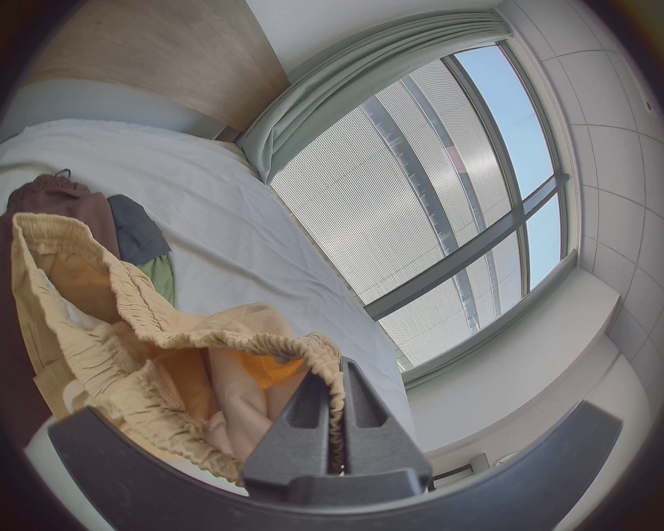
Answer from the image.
Depth order question: does the point at (373, 177) come after the point at (337, 255) going away from the camera? Return a boolean. False
Need the farther of the point at (448, 332) and the point at (300, 172) from the camera. The point at (448, 332).
Which of these is closer to the viewer: the point at (245, 267) or the point at (383, 387)? The point at (245, 267) is nearer the lens.
